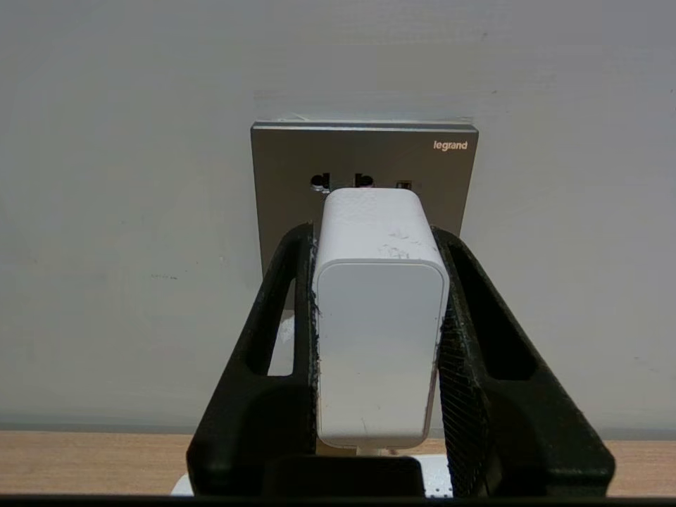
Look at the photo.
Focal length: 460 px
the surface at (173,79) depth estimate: 15.7 cm
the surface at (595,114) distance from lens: 16.9 cm
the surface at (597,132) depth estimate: 17.3 cm
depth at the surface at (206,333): 21.2 cm
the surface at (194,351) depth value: 21.8 cm
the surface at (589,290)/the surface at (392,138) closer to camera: the surface at (392,138)
